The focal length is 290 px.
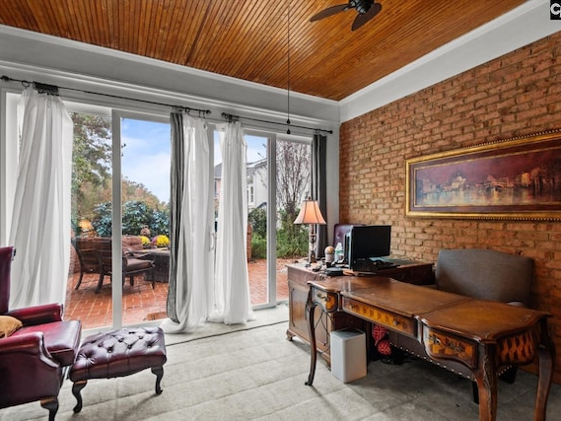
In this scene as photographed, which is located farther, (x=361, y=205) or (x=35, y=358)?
(x=361, y=205)

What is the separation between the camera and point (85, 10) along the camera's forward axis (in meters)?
2.48

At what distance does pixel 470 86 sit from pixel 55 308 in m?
4.46

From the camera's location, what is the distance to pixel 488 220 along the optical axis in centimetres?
287

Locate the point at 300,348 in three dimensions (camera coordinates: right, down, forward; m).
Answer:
(0.20, 1.44, 2.99)

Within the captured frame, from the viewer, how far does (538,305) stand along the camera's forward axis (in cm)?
255

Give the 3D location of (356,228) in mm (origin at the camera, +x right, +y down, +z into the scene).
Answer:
(753, 178, 2872)

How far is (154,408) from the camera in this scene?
2.05m

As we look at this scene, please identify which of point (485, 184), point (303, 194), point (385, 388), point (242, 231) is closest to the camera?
point (385, 388)

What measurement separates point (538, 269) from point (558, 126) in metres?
1.21

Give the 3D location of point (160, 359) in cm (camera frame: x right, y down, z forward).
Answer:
(-90, 111, 211)

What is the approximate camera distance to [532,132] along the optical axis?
256 centimetres

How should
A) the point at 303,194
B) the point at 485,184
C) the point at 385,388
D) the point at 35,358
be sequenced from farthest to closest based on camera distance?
the point at 303,194 → the point at 485,184 → the point at 385,388 → the point at 35,358

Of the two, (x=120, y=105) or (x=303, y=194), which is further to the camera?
(x=303, y=194)

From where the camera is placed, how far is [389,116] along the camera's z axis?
12.9 feet

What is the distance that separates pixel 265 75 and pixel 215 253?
2475mm

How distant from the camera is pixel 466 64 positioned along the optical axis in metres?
3.05

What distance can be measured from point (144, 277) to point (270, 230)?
1803 mm

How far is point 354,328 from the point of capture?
2.58m

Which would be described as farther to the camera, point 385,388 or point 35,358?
point 385,388

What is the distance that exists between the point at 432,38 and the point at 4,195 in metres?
4.65

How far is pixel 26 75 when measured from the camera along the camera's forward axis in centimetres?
282

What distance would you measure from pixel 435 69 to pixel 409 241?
204cm
